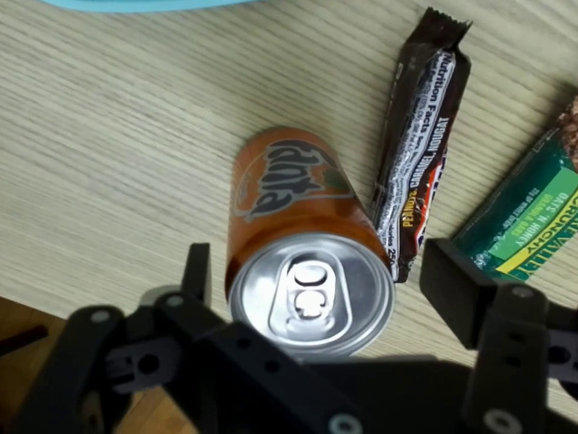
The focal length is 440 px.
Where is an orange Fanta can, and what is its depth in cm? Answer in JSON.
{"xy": [292, 181], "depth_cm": 16.5}
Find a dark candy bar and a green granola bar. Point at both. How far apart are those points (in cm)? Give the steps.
Dark candy bar: pixel (418, 150), depth ≈ 20.0 cm
Green granola bar: pixel (538, 217), depth ≈ 21.5 cm
Gap across the image ≈ 7.1 cm
Depth gap = 21.5 − 20.0 = 1.5 cm
Straight-line distance = √(gap across the image² + depth gap²) = √(7.1² + 1.5²) = 7.3 cm
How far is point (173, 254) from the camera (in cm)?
26.0
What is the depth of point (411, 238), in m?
0.224
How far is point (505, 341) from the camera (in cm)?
9.5
